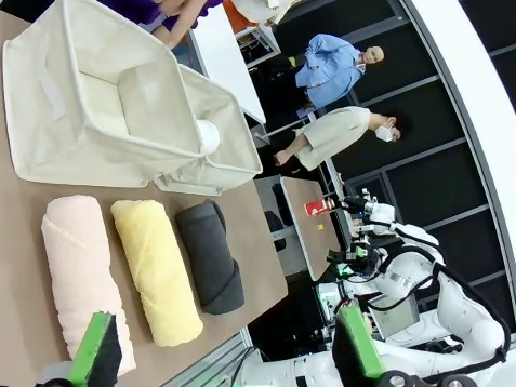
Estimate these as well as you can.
In the real world, how wide is the grey towel at pixel (x=199, y=223)?
[a] 0.104 m
[b] 0.074 m
=> [b]
So how far is the yellow towel at pixel (x=144, y=228) from the grey towel at pixel (x=199, y=223)?
[a] 0.041 m
[b] 0.084 m
[c] 0.174 m
[d] 0.361 m
=> [c]
Report the longest visible dimension of the grey towel at pixel (x=199, y=223).
[a] 0.123 m
[b] 0.203 m
=> [b]
The yellow towel at pixel (x=144, y=228) width?
[a] 0.177 m
[b] 0.270 m
[c] 0.117 m
[d] 0.077 m
=> [d]
